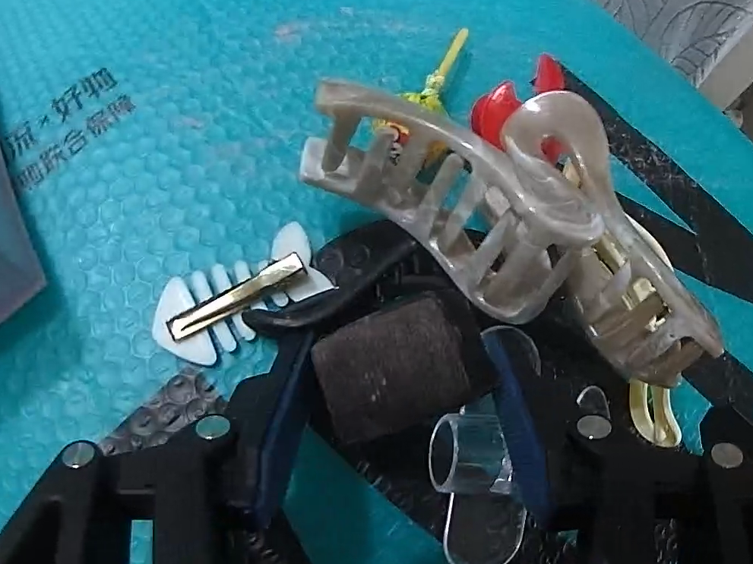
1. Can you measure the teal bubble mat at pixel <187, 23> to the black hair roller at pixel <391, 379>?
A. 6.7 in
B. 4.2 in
A. 6.7 in
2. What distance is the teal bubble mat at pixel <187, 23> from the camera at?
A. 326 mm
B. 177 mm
B. 177 mm
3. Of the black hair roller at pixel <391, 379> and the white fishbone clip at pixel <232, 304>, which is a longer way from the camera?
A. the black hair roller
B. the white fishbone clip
B. the white fishbone clip
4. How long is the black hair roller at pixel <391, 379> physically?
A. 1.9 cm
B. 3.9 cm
B. 3.9 cm
